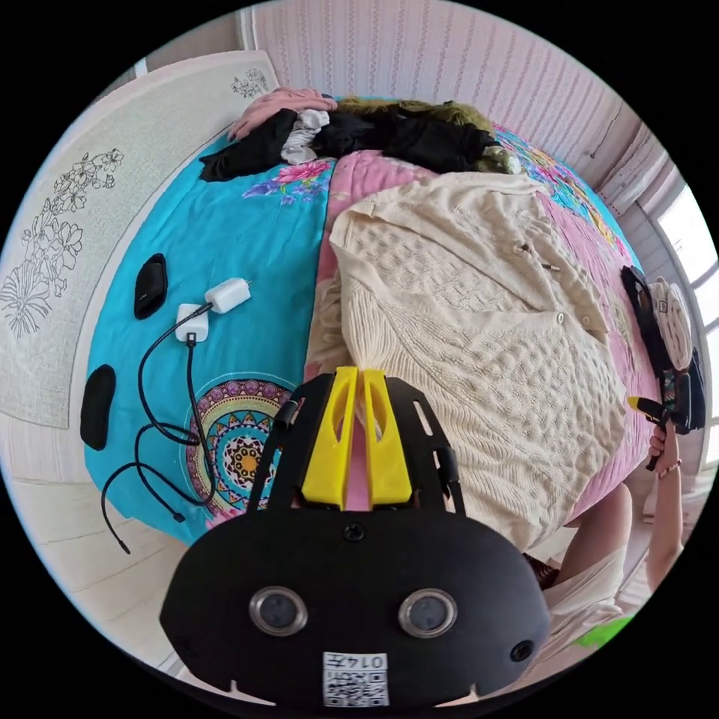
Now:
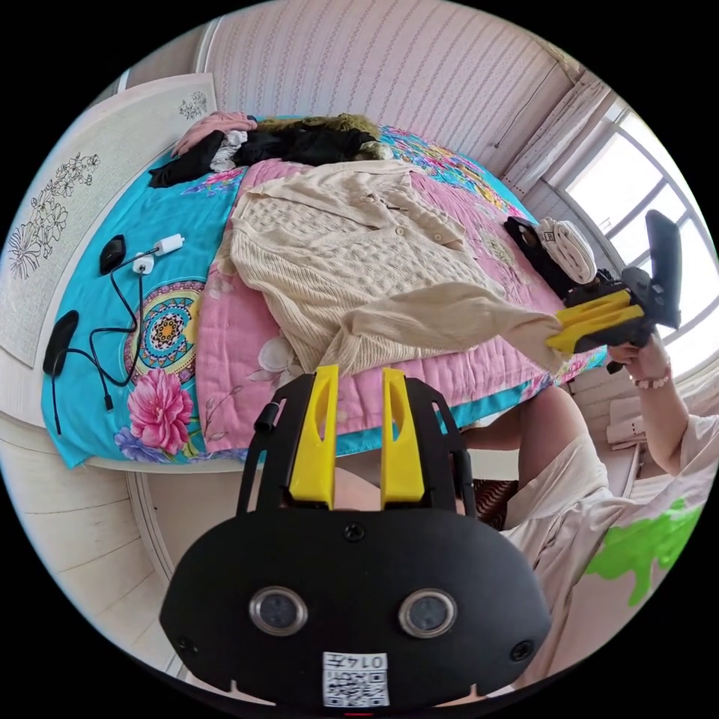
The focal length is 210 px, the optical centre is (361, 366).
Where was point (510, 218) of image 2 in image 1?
[626, 267]
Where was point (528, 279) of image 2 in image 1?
[639, 362]
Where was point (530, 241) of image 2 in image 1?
[644, 304]
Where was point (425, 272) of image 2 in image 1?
[579, 396]
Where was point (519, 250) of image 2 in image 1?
[634, 316]
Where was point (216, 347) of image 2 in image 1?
hidden
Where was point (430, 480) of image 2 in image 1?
on the gripper
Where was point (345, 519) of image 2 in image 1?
on the gripper
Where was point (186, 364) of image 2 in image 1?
hidden
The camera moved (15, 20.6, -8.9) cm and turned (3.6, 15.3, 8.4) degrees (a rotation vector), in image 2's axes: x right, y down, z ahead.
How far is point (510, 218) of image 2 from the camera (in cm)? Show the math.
Match in image 1: (626, 267)
Lens distortion: too large to triangulate
Estimated depth ≈ 67.1 cm
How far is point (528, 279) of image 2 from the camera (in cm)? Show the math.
Match in image 1: (639, 362)
Lens distortion: too large to triangulate
Estimated depth ≈ 58.6 cm
